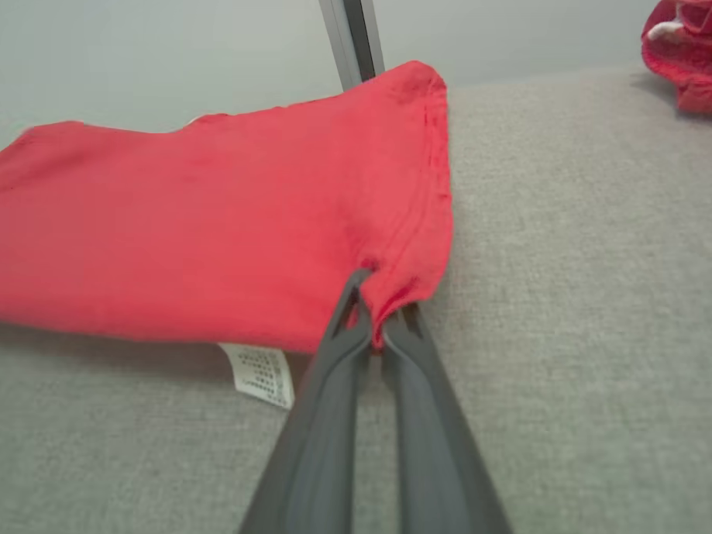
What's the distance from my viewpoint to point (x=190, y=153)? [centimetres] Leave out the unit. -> 26.0
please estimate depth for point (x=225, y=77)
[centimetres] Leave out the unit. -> 69.8
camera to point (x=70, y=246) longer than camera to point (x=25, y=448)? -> yes
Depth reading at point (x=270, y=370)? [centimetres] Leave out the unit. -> 13.6
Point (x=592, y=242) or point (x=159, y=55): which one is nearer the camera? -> point (x=592, y=242)
